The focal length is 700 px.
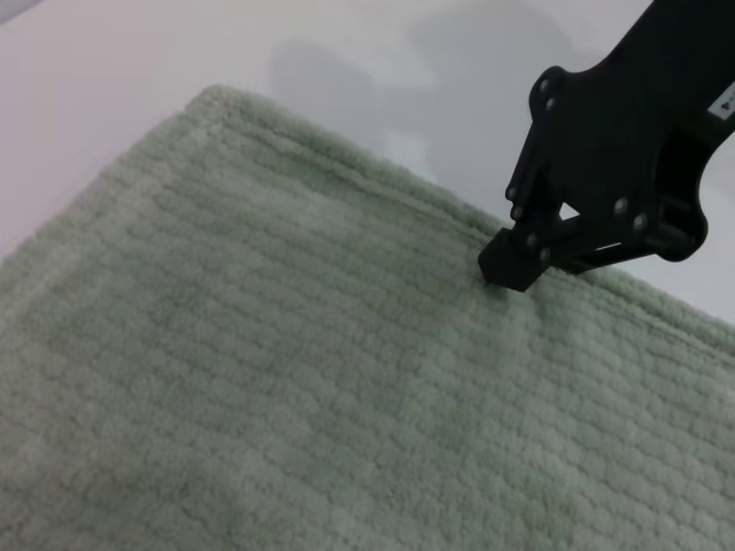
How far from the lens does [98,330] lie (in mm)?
243

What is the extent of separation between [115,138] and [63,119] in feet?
0.078

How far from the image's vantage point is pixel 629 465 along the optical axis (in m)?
0.248

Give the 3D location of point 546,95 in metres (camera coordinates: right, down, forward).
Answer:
(0.063, -0.062, 0.239)

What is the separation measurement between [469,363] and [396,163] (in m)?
0.098

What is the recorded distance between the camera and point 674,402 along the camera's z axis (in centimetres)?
26.6

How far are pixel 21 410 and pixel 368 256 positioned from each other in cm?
13.4

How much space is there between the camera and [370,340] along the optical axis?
0.258 m

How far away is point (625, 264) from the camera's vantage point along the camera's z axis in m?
0.305

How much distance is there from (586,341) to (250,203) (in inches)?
5.67

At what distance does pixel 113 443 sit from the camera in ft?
0.727

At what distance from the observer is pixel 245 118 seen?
0.307m

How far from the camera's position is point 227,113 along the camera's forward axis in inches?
12.09

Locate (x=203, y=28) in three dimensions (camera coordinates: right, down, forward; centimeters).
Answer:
(-7.8, -12.5, 35.2)

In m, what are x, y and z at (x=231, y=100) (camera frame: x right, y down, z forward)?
(-0.057, -0.079, 0.310)

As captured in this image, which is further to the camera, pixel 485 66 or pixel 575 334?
pixel 485 66

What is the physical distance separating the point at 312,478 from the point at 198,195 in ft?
0.406

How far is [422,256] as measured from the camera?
0.285 meters

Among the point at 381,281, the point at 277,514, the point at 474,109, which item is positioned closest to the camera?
the point at 277,514

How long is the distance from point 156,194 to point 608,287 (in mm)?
187

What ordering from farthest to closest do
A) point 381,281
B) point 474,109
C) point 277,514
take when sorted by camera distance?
1. point 474,109
2. point 381,281
3. point 277,514

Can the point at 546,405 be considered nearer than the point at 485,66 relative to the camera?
Yes

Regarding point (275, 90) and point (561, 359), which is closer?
point (561, 359)
